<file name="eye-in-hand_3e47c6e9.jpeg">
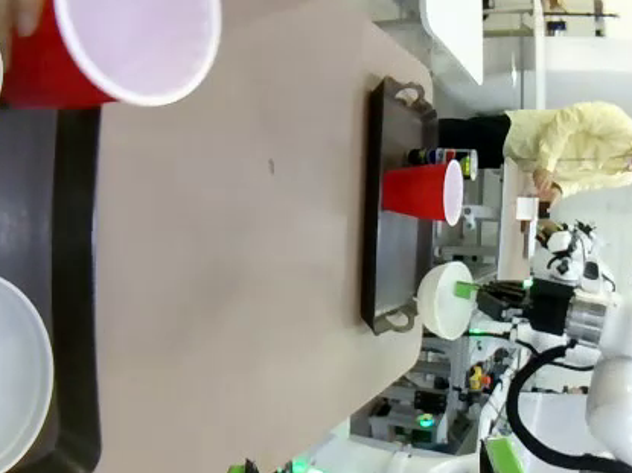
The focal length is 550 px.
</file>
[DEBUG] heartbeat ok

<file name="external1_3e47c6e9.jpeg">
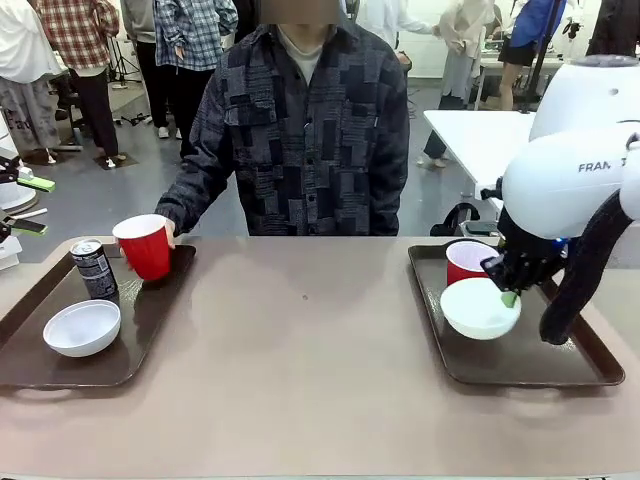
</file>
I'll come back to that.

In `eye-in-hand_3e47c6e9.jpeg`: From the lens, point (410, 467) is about 0.93 m away.
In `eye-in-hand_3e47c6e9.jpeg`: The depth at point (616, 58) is 3.70 m.
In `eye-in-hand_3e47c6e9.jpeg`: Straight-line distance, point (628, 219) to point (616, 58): 1.34 m.
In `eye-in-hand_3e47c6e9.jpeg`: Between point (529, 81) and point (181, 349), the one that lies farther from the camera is point (529, 81).
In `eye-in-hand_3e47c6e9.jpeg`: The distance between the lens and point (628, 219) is 4.10 m.
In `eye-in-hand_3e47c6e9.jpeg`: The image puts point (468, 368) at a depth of 2.41 m.
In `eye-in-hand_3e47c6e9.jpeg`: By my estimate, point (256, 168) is 0.55 m from the camera.
